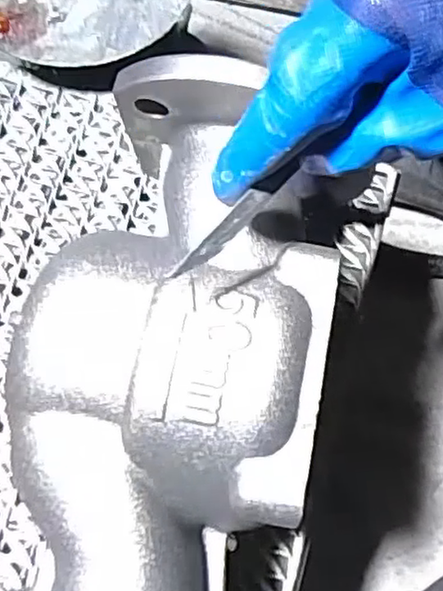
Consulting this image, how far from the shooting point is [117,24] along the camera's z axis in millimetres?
436

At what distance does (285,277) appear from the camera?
0.969 ft

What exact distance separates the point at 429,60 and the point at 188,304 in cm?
14.2

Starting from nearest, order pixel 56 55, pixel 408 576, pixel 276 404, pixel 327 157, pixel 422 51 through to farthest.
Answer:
pixel 422 51
pixel 327 157
pixel 276 404
pixel 56 55
pixel 408 576

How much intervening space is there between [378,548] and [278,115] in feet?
1.537

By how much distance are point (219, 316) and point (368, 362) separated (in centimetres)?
35.8

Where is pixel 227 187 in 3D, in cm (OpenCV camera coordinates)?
(0.2, -4.4, 25.7)

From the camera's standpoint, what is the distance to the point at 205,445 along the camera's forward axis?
27.7cm

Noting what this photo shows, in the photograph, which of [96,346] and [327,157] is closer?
[327,157]

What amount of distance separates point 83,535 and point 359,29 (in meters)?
0.228

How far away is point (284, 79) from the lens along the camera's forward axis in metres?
0.217

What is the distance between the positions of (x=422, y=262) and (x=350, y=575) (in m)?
0.284

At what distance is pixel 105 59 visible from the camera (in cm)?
43.4

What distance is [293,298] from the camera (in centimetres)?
28.7

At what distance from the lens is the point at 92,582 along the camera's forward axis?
28.6 centimetres

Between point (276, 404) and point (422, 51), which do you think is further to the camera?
point (276, 404)

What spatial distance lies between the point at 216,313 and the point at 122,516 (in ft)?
0.300

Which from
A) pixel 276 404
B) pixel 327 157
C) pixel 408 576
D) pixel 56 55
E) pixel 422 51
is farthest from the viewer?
pixel 408 576

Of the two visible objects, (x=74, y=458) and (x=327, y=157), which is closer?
(x=327, y=157)

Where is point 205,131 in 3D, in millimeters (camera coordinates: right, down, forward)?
(-9, -86, 331)

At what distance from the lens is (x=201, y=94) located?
0.305 m

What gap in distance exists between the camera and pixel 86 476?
0.289 meters

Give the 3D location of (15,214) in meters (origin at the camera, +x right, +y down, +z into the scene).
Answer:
(-0.142, -0.057, 0.454)
